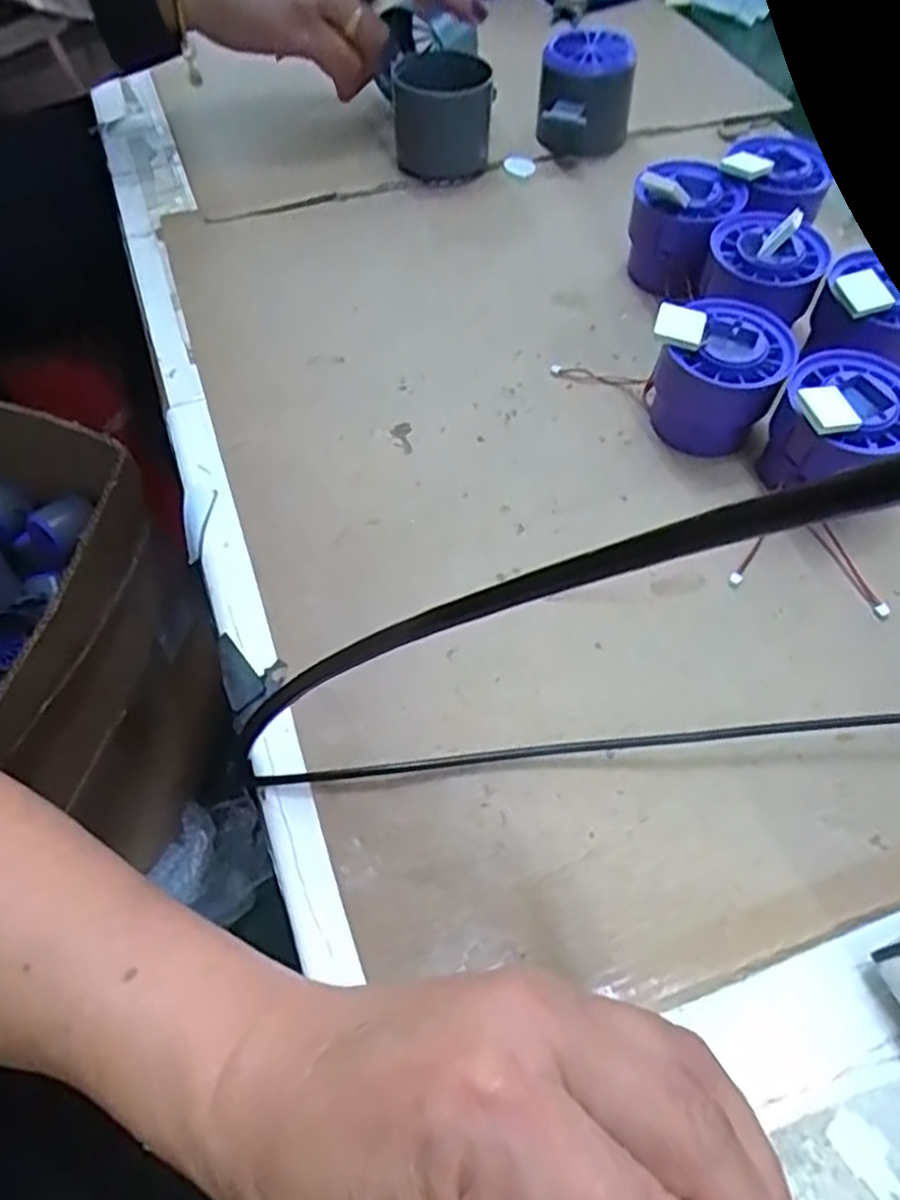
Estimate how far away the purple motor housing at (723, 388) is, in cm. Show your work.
Edges: (720, 298), (720, 456)
True size ≈ 7.3 cm
Size in pixels = 456 - 298 = 158 px
Focal length ≈ 780 px
Distance from the camera = focal length * true size / size in pixels = 780 * 7.3 / 158 = 36.0 cm
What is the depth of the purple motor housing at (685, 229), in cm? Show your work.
Edges: (685, 159), (685, 298)
True size ≈ 7.4 cm
Size in pixels = 298 - 159 = 139 px
Distance from the camera = focal length * true size / size in pixels = 780 * 7.4 / 139 = 41.5 cm
